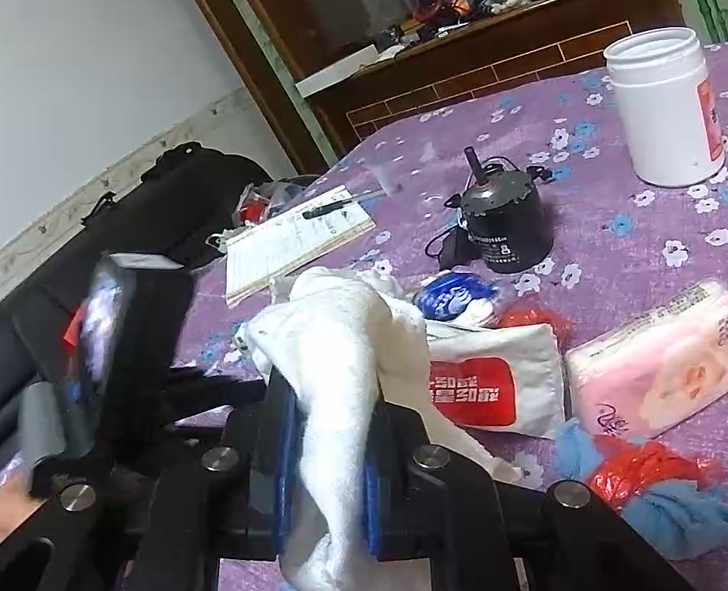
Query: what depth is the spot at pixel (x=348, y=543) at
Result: Approximately 8 cm.
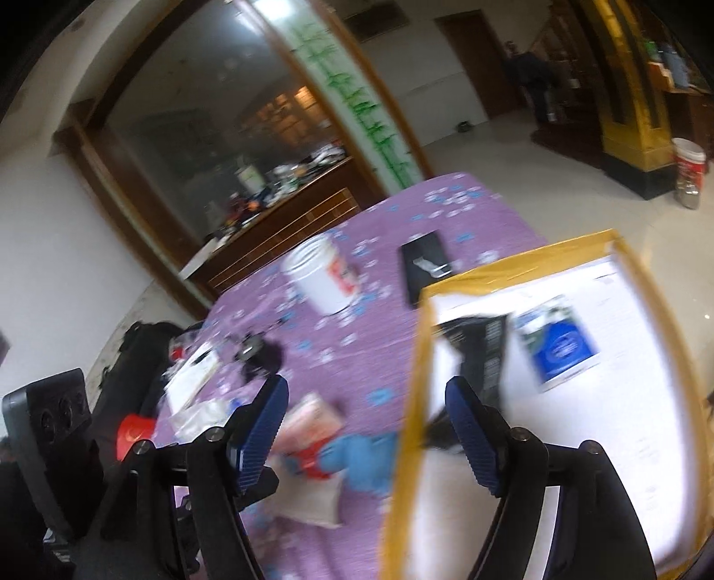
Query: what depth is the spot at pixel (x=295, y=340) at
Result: Approximately 45 cm.
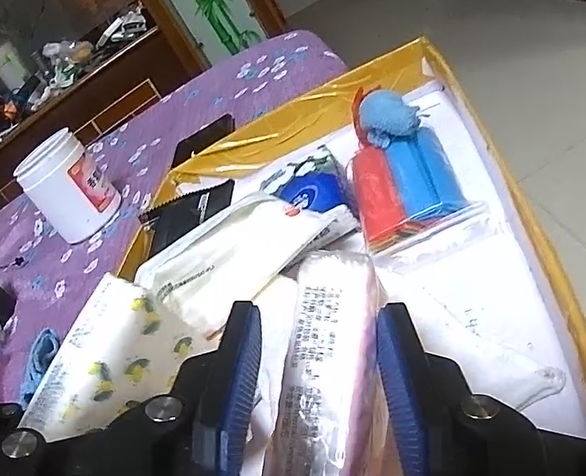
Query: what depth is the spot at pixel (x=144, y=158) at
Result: Approximately 62 cm.
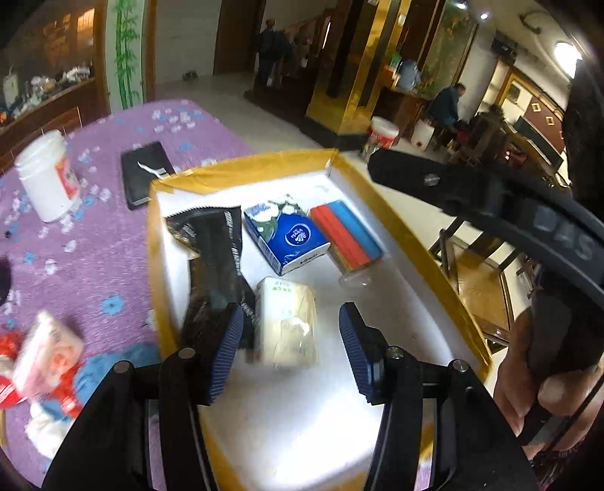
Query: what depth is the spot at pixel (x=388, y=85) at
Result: Approximately 148 cm.
